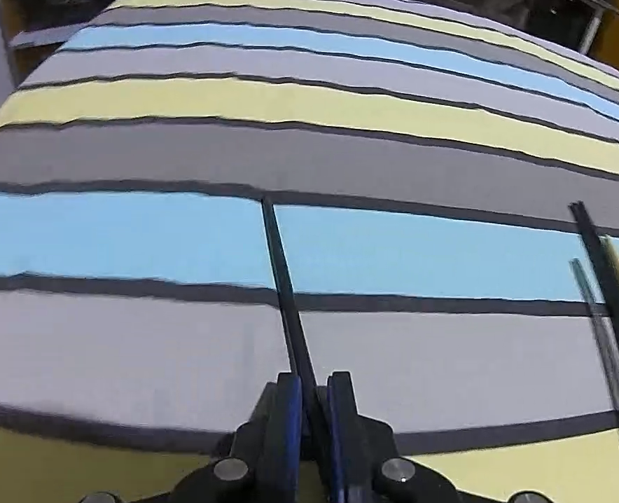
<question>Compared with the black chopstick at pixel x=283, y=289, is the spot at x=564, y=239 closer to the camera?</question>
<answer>nope</answer>
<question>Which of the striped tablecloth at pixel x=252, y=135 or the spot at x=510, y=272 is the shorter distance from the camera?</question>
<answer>The spot at x=510, y=272 sits closer.</answer>
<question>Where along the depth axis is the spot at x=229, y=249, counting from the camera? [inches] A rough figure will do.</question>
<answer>Approximately 6 in.</answer>
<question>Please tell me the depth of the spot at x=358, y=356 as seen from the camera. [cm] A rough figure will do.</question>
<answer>The spot at x=358, y=356 sits about 14 cm away.</answer>
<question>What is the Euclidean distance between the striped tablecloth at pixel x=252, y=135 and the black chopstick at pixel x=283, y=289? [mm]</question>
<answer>91 mm</answer>
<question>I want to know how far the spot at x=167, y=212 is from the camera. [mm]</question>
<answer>The spot at x=167, y=212 sits about 166 mm away.</answer>
